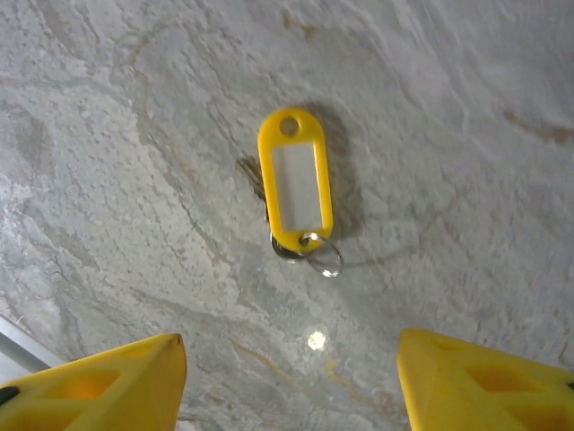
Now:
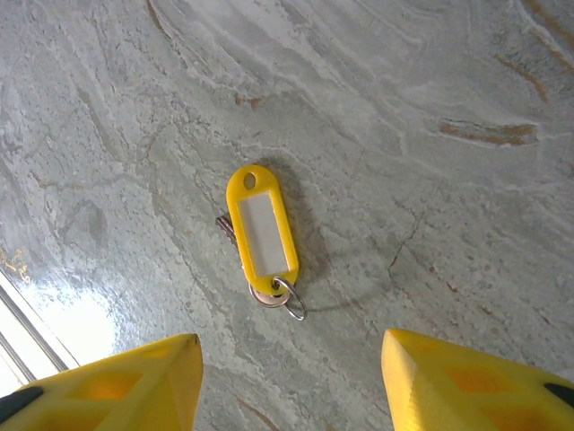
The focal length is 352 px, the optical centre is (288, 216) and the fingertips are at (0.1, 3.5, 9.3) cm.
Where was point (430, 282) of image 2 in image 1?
[452, 248]
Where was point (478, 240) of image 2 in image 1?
[502, 218]
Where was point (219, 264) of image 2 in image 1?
[230, 212]
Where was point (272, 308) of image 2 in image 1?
[290, 261]
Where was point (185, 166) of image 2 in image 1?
[195, 89]
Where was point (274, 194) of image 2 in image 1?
[319, 146]
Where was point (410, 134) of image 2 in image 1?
[475, 113]
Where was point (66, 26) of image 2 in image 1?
out of view
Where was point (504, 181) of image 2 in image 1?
[539, 175]
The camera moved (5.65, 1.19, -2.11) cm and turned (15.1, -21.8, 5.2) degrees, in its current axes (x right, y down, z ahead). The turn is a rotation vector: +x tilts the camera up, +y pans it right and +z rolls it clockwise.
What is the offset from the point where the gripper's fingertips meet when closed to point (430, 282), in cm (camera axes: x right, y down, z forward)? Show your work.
Same point in image 1: (452, 248)
Lens distortion: small
Without the rotation = (452, 248) rotated by (-15.1, 21.8, -5.2) degrees = (694, 346)
Disparity in x = 694 - 430 = 264 px
Pixels from centre = 694 - 288 = 406 px
Depth = (focal length * move right - pixels from centre * move ahead) / disparity = (352 * 5.65 - 406 * (-2.11)) / 264 = (1988.8 - (-856.66)) / 264 = 2845.46 / 264 = 10.8 cm
Right of the camera = (x - centre x) * depth / focal length = (430 - 288) * 10.8 / 352 = 4.4 cm
Down from the camera = (y - centre y) * depth / focal length = (282 - 216) * 10.8 / 352 = 2.0 cm
From the fingertips = (right, down, depth) - fingertips = (4.4, 2.0, 10.8) - (0.1, 3.5, 9.3) = (4.3, -1.5, 1.5) cm
Between the fingers? no
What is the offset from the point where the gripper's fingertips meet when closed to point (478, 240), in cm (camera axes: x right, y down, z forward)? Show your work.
Same point in image 1: (502, 218)
Lens distortion: small
Without the rotation = (502, 218) rotated by (-15.1, 21.8, -5.2) degrees = (777, 299)
Disparity in x = 777 - 478 = 299 px
Pixels from centre = 777 - 288 = 489 px
Depth = (focal length * move right - pixels from centre * move ahead) / disparity = (352 * 5.65 - 489 * (-2.11)) / 299 = (1988.8 - (-1031.79)) / 299 = 3020.59 / 299 = 10.1 cm
Right of the camera = (x - centre x) * depth / focal length = (478 - 288) * 10.1 / 352 = 5.5 cm
Down from the camera = (y - centre y) * depth / focal length = (240 - 216) * 10.1 / 352 = 0.7 cm
From the fingertips = (right, down, depth) - fingertips = (5.5, 0.7, 10.1) - (0.1, 3.5, 9.3) = (5.4, -2.8, 0.8) cm
Between the fingers? no
